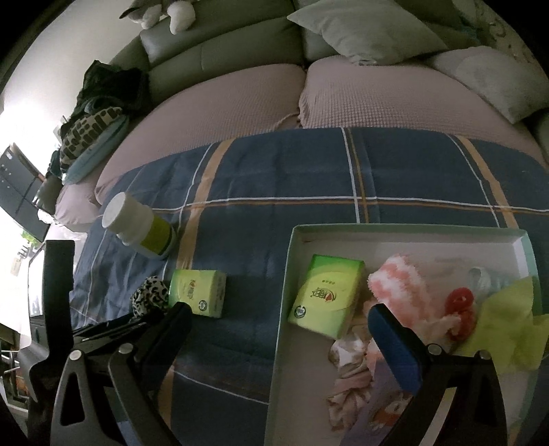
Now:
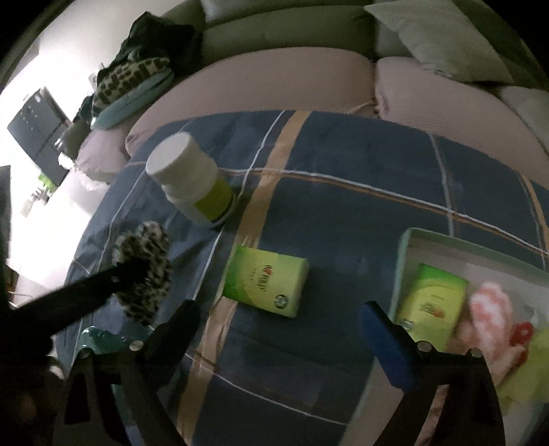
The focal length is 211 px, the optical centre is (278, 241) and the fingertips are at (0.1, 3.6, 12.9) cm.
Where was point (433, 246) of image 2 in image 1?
[330, 235]
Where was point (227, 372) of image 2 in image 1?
[183, 368]
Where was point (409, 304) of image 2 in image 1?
[302, 292]
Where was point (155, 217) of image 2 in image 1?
[123, 257]
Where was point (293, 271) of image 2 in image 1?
[209, 281]
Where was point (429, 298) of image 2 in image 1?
[320, 284]
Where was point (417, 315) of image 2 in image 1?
[308, 300]
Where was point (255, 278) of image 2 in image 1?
[186, 291]
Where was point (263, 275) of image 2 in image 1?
[190, 288]
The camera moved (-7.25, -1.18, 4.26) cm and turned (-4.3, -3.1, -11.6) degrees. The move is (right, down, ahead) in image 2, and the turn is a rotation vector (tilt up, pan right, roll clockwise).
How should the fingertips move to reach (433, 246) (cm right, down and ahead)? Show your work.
Match in image 1: (330, 235)
Lens distortion: too large to triangulate
Depth by eye ~ 14.5 cm
Right of the camera ~ 13.3 cm
Down from the camera ~ 0.4 cm
Offset = (right, down, depth) - fingertips = (13.3, 0.4, 14.5) - (0.1, 3.6, 12.9) = (13.2, -3.2, 1.6) cm
Between the fingers? no
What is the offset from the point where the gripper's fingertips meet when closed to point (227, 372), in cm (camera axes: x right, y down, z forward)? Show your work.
Match in image 1: (183, 368)
Lens distortion: too large to triangulate
Depth by eye ~ 15.2 cm
Right of the camera ~ -4.4 cm
Down from the camera ~ 11.3 cm
Offset = (right, down, depth) - fingertips = (-4.4, 11.3, 15.2) - (0.1, 3.6, 12.9) = (-4.5, 7.7, 2.3) cm
Between the fingers? no
